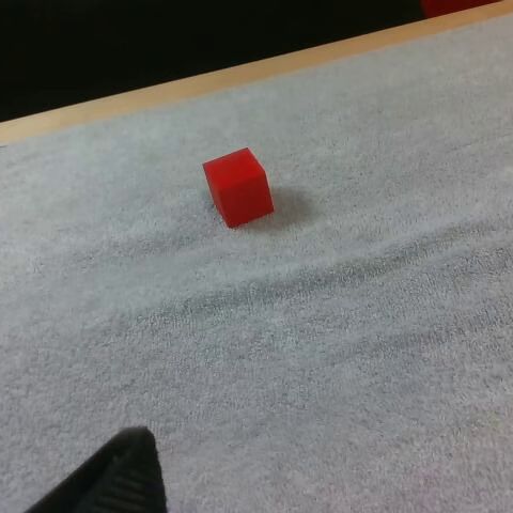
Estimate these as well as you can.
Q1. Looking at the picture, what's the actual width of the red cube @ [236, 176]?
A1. 4.3cm

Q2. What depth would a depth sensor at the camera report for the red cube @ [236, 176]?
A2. 47.3cm

